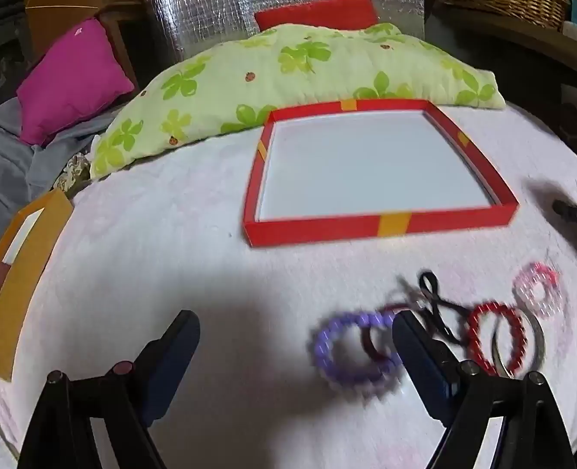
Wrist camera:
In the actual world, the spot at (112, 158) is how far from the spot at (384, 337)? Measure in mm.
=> Approximately 532mm.
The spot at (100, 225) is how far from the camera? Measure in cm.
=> Approximately 32.6cm.
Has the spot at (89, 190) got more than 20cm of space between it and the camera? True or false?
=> True.
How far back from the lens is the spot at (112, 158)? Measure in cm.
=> Approximately 42.1cm.
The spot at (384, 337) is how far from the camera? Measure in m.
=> Approximately 0.167m.
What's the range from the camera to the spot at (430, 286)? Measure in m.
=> Approximately 0.180m.
